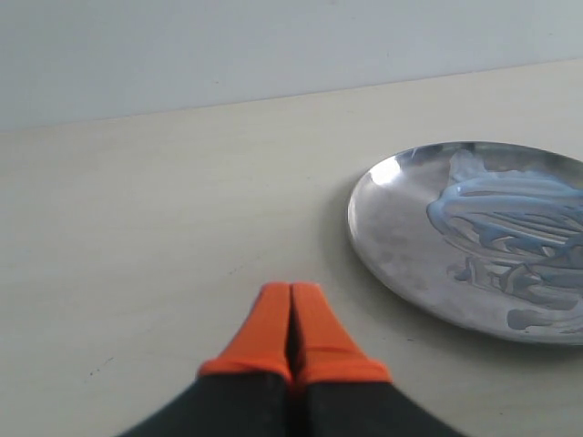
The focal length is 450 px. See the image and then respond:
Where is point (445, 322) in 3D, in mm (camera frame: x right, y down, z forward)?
(108, 87, 314)

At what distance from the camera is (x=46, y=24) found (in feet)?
1.81

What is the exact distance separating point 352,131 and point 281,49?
16.2cm

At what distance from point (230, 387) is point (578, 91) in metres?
0.67

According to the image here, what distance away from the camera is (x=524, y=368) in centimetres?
28.3

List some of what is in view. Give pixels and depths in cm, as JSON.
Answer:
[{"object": "steel plate", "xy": [391, 228], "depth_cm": 39.3}]

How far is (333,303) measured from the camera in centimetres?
33.4

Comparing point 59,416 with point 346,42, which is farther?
point 346,42

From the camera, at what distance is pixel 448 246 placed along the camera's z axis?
1.217ft

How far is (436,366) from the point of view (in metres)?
0.29

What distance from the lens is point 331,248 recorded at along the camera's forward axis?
15.09 inches

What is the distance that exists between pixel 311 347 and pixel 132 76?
59.3 cm

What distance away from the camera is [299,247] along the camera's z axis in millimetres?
387

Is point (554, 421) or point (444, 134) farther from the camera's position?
point (444, 134)

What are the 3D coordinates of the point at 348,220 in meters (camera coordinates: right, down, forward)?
(0.051, 0.020, 0.392)

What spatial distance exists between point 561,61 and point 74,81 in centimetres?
70.2

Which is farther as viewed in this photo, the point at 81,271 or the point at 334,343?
the point at 81,271

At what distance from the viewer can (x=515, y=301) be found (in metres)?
0.32
